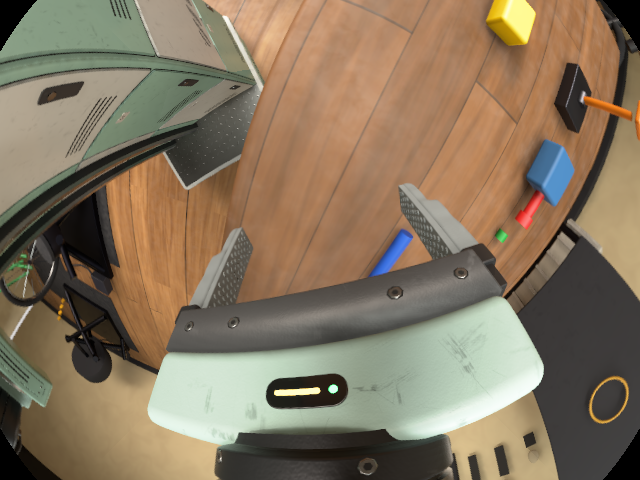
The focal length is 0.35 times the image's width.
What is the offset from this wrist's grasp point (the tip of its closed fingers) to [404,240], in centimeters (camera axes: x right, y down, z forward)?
(13.8, 1.6, 19.7)

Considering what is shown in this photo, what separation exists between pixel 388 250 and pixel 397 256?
0.062 ft

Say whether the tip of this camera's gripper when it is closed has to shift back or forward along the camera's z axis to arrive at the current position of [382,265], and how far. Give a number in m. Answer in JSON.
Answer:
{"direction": "forward", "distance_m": 0.231}

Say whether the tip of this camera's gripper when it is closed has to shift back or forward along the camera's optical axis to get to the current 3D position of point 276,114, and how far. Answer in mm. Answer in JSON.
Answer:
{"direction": "forward", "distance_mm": 107}

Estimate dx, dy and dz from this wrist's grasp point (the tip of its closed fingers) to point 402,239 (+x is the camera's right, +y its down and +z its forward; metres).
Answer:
(0.135, 0.014, 0.199)

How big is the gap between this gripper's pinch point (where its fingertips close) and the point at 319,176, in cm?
17.7

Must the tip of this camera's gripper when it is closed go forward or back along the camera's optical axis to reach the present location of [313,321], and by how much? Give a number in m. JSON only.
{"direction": "back", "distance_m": 0.094}

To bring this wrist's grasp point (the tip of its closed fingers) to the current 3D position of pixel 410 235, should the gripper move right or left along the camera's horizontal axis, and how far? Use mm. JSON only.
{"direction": "right", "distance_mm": 151}

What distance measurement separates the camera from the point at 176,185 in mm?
1094

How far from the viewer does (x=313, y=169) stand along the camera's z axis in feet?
1.004

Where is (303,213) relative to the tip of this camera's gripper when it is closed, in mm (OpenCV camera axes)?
(-26, -26, 194)

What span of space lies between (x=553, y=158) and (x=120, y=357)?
5627 millimetres

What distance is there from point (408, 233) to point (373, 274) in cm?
9.9

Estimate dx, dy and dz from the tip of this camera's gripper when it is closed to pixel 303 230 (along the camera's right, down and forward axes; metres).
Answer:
(-0.027, 0.000, 0.212)

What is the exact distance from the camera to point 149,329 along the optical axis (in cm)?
204.4

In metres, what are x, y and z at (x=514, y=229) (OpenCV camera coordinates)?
(0.439, -0.024, 0.371)

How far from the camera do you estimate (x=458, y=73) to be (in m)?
0.215

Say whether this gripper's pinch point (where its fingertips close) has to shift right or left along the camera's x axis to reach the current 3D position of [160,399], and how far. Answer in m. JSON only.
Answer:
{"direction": "left", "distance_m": 0.049}

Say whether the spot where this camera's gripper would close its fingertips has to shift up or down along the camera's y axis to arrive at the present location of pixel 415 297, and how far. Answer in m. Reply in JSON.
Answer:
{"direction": "down", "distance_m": 0.030}

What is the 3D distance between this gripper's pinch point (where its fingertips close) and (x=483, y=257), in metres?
0.105
